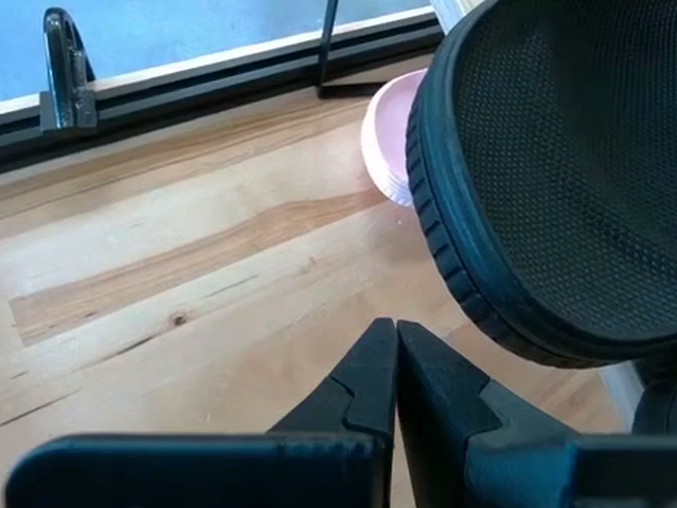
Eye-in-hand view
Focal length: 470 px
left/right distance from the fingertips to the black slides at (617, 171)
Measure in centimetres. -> 4.8 right
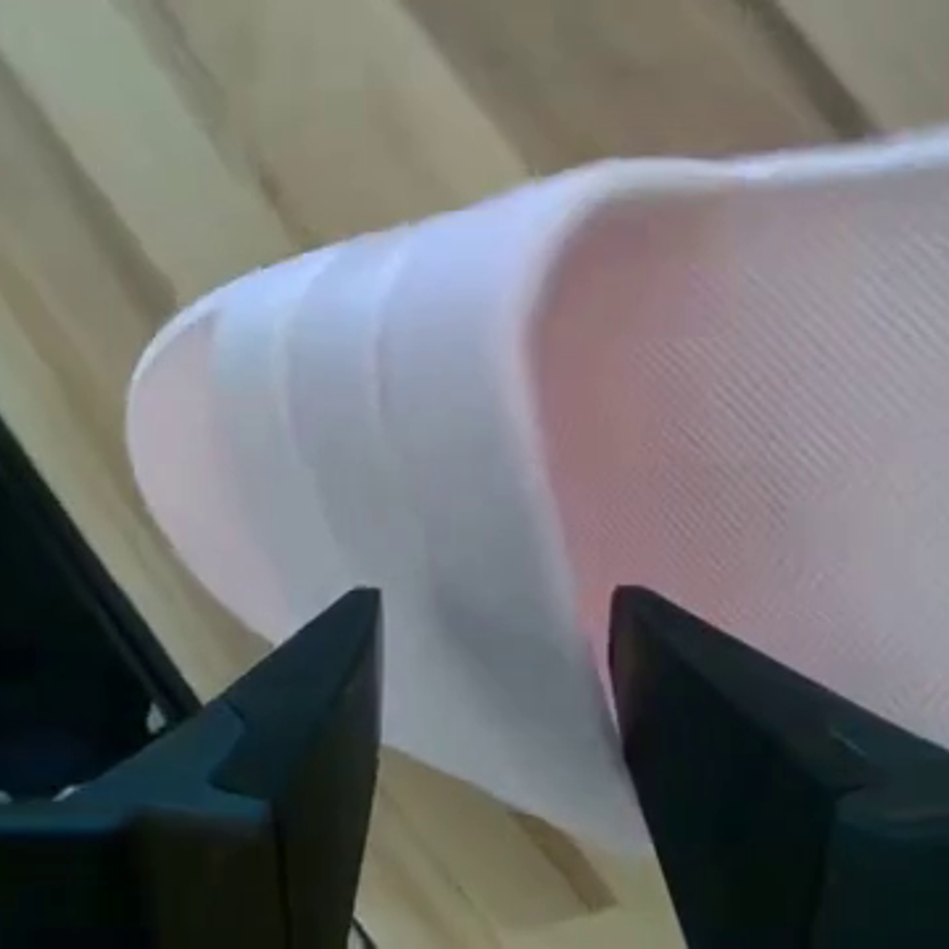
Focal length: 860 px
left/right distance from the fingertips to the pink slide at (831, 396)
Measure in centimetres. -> 4.9 right
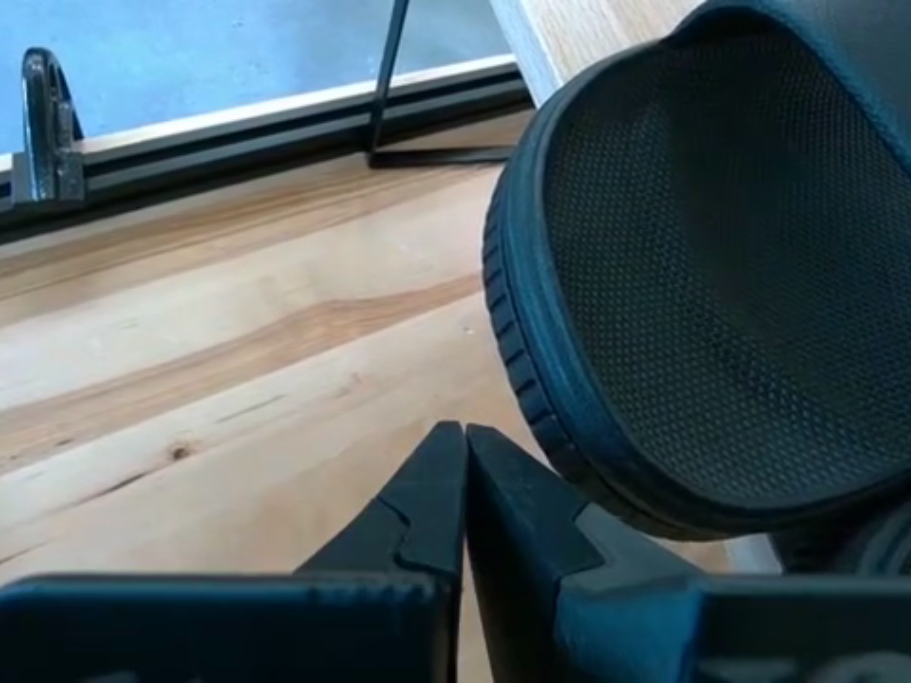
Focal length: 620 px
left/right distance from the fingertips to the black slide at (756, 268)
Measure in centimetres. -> 5.0 right
